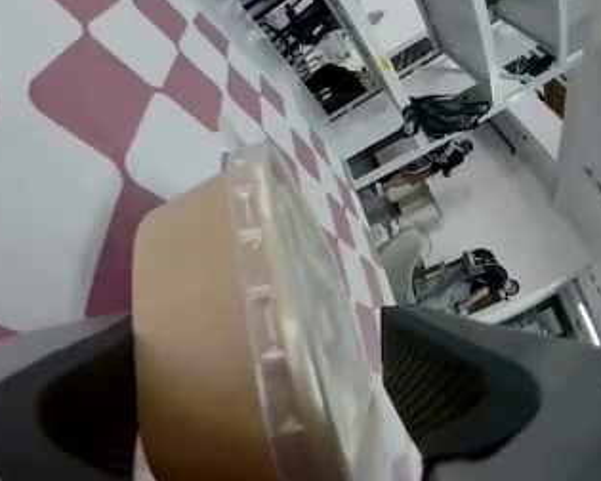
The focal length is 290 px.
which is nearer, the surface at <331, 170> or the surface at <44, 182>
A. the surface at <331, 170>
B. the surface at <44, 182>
B
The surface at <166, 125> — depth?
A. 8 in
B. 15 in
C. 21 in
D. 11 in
A
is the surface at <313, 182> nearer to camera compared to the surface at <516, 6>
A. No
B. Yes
B
